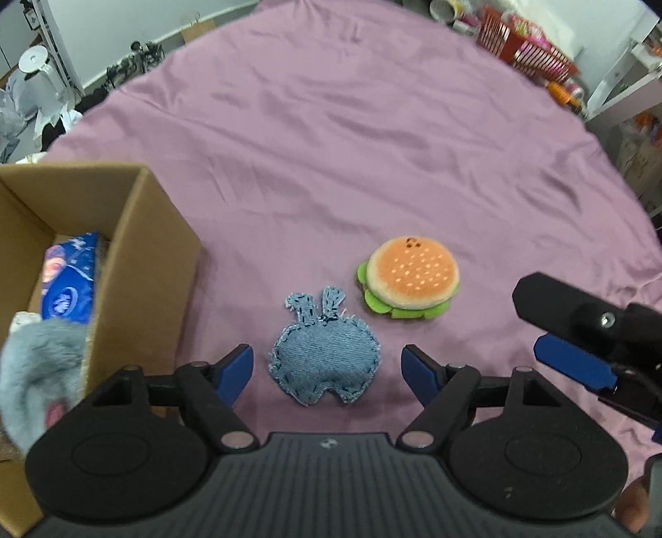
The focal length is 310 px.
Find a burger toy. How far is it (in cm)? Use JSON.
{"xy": [410, 279], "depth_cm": 17.4}
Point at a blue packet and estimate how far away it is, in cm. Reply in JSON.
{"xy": [70, 262], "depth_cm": 15.4}
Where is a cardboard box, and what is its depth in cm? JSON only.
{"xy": [143, 206], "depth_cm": 11.2}
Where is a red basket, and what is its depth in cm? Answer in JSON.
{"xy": [497, 36], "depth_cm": 33.5}
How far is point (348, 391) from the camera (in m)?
0.166
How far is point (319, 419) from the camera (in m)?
0.166
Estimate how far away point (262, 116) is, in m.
0.238
